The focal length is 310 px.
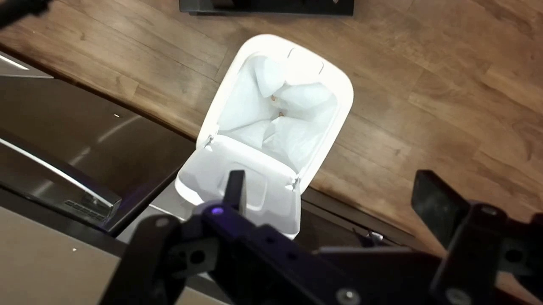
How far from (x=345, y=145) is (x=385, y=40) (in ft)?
1.552

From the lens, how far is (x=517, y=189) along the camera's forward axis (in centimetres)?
147.7

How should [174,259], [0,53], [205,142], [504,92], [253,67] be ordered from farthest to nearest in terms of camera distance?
[504,92], [0,53], [253,67], [205,142], [174,259]

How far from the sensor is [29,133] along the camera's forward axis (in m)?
0.706

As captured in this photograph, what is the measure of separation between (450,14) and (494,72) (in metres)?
0.323

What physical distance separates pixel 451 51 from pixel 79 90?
1508mm

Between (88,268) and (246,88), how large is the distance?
599mm

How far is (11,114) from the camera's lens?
0.755 metres

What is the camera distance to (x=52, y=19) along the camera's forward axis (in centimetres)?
125.3

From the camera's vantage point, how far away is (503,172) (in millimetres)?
1458

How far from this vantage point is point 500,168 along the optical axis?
4.770 ft

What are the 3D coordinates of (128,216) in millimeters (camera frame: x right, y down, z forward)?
(-277, 120, 595)

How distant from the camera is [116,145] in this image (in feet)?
2.884

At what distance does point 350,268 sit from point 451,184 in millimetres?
1601

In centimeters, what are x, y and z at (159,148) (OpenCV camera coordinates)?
(-37.2, -1.8, 101.4)

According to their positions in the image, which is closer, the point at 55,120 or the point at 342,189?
the point at 55,120

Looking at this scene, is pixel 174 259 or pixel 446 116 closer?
pixel 174 259

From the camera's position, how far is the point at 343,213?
4.233ft

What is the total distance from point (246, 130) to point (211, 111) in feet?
0.686

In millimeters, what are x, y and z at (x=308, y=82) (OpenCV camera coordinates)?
(94, -190, 836)

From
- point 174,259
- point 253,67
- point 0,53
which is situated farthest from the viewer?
point 0,53

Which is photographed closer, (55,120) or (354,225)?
(55,120)

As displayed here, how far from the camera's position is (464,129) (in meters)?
1.410
